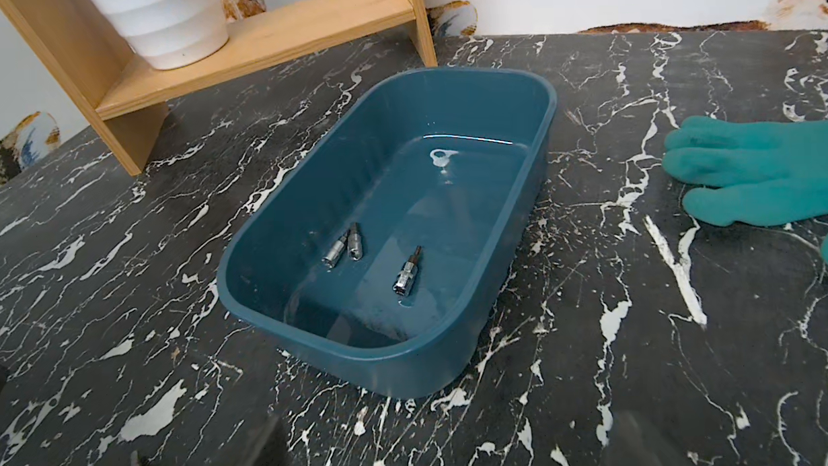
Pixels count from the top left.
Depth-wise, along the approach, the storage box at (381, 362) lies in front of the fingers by 8.5 cm.
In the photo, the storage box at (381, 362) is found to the left of the gripper.
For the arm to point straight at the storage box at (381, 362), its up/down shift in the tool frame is 7.3 cm down.
